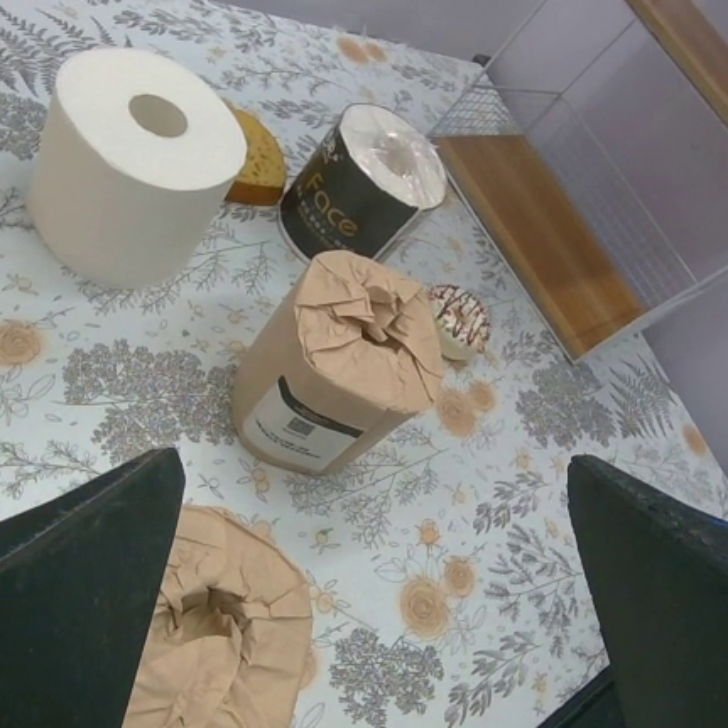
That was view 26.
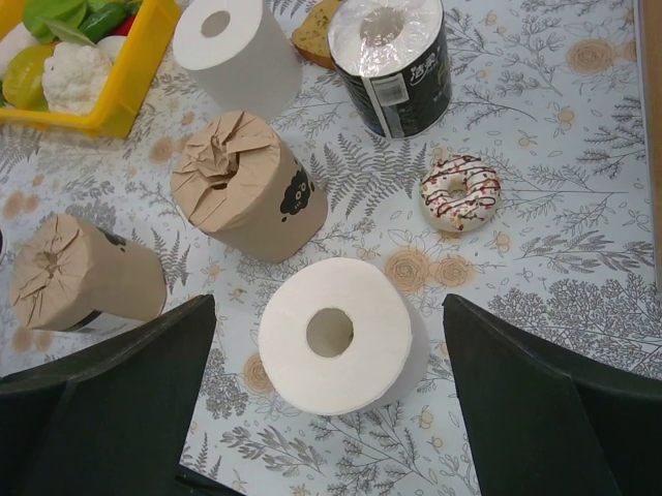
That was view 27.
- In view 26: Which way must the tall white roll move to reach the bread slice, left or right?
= right
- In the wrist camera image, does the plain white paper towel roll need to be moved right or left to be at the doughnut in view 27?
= right
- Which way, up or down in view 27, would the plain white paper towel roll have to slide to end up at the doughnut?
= up
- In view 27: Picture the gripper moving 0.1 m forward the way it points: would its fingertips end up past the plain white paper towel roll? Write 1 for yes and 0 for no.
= 1
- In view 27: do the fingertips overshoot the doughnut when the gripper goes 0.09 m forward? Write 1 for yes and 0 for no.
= 0
